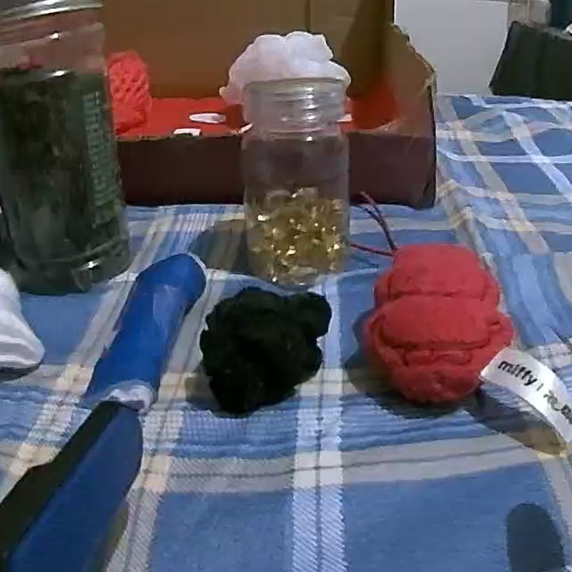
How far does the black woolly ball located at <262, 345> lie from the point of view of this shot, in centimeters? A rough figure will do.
About 14 centimeters from the camera.
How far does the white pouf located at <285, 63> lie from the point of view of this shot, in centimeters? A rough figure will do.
About 38 centimeters from the camera.
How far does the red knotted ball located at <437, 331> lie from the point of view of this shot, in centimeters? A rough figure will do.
About 15 centimeters from the camera.
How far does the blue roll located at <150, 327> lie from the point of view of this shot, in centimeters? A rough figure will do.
About 17 centimeters from the camera.
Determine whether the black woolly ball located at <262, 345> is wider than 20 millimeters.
Yes
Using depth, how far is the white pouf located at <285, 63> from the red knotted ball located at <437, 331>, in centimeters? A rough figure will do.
29 centimeters
